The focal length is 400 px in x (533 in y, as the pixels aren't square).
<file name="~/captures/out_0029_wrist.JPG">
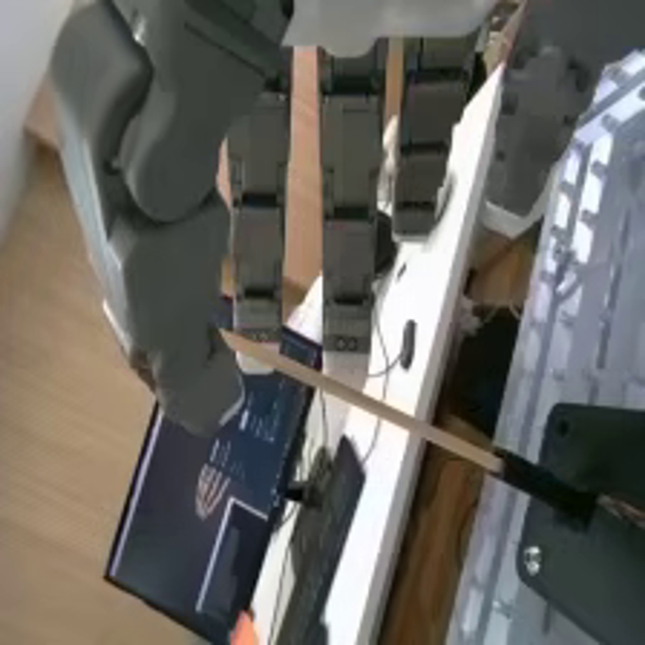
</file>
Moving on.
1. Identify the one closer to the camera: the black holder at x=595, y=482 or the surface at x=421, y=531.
the black holder at x=595, y=482
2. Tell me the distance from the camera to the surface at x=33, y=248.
roughly 2.42 meters
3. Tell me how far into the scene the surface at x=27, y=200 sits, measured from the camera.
roughly 2.42 meters
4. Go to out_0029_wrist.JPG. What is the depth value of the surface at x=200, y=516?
roughly 0.87 meters
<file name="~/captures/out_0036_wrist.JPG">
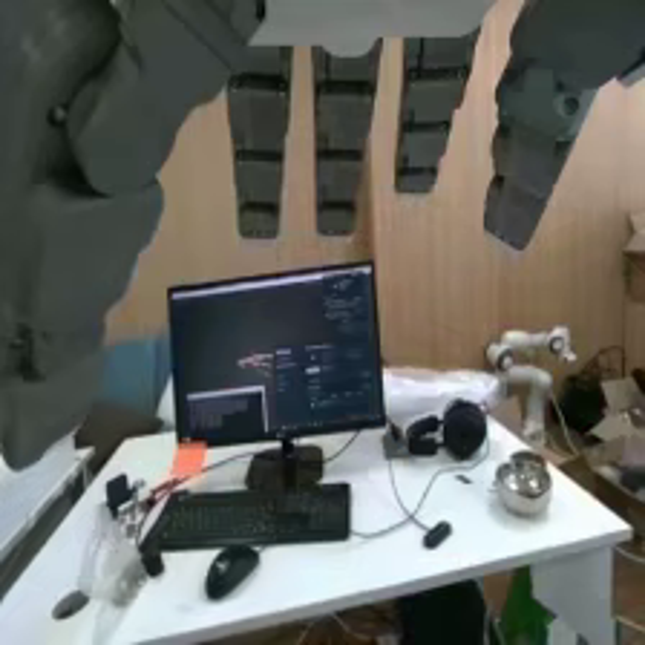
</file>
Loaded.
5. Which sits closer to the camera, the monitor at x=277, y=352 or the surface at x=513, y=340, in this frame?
the monitor at x=277, y=352
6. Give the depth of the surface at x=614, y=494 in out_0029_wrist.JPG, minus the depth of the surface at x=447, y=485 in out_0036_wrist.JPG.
-0.77 meters
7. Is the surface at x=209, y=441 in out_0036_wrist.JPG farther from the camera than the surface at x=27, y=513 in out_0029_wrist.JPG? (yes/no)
no
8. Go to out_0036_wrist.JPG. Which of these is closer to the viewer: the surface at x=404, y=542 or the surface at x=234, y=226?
the surface at x=404, y=542
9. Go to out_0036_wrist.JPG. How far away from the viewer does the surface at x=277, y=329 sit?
roughly 1.02 meters
